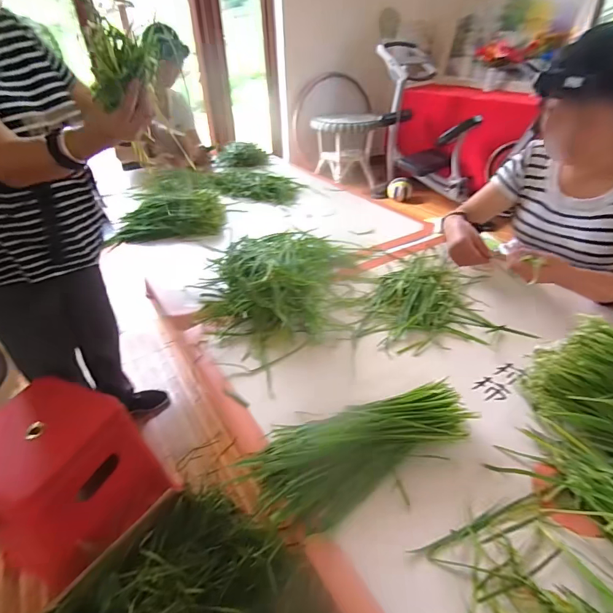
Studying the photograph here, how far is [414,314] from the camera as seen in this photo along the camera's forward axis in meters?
0.742

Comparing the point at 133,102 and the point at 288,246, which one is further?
the point at 288,246

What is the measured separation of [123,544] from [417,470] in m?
0.700

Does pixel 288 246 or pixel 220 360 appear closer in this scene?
pixel 220 360

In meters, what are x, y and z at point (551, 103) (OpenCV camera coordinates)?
(0.538, -0.446, 0.838)

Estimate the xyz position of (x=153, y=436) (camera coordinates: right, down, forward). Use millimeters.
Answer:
(-565, 479, 1406)

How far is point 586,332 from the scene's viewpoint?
1.805ft

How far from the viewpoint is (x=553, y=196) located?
951mm

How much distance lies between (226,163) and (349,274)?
3.499ft

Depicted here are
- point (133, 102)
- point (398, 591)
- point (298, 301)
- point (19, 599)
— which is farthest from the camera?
point (19, 599)

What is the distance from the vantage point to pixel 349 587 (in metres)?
0.404

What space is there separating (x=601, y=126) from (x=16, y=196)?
4.174 feet

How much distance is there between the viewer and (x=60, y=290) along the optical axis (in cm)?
110.6

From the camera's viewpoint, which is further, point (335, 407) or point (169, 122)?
point (169, 122)

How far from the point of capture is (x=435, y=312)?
74.8 cm

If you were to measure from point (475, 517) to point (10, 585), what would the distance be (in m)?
1.216

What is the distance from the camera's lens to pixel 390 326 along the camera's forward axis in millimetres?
732

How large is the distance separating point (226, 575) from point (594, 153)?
1201mm

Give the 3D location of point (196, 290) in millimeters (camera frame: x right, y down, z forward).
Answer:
(-248, -37, 857)

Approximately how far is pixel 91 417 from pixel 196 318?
1.365 ft

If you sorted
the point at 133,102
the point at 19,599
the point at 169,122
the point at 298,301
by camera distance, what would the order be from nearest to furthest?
the point at 133,102 → the point at 298,301 → the point at 19,599 → the point at 169,122

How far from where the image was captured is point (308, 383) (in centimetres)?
63.2

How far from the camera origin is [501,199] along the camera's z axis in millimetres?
1048
